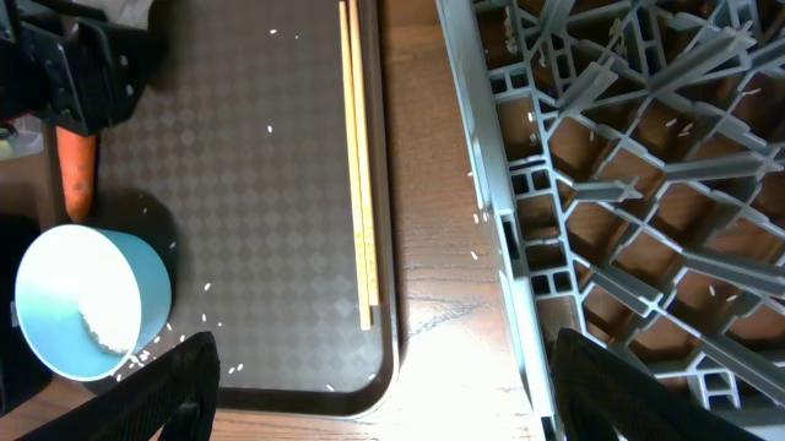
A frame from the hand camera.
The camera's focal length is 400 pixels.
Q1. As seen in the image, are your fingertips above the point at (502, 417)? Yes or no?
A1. yes

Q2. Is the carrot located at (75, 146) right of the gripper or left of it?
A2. left

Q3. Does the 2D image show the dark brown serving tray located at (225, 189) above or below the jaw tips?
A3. above

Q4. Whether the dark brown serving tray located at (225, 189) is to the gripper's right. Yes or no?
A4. no

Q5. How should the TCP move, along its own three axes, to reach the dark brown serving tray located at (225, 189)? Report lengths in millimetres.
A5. 132 mm left, 39 mm down and 226 mm forward

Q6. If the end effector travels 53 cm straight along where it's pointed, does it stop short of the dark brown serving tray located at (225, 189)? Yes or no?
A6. no

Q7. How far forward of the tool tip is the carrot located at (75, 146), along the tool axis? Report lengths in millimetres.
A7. 247 mm

